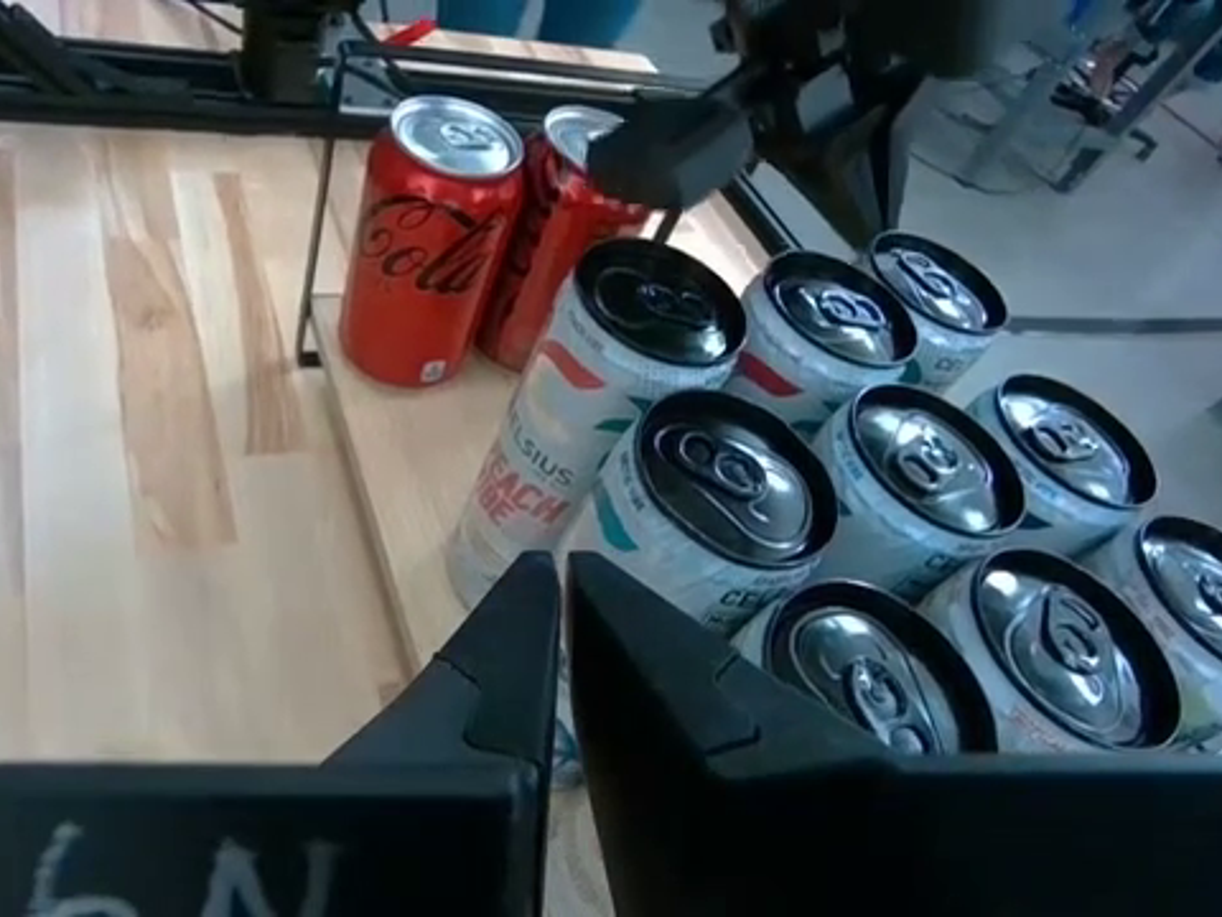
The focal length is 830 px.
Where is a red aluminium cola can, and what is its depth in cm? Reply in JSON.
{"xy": [441, 194], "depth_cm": 31.4}
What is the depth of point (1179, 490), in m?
2.151
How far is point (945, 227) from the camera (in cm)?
269.4
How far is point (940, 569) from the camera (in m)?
0.219
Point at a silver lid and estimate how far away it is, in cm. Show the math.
Position in the image: (454, 136)
Edge pixels: (390, 115), (521, 159)
Size in pixels = √((521 − 390)² + (159 − 115)²) = 138 px
True size ≈ 5.4 cm
Distance = focal length × true size ÷ size in pixels = 830 × 5.4 ÷ 138 = 32.5 cm
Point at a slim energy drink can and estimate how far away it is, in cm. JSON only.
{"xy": [927, 485], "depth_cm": 22.4}
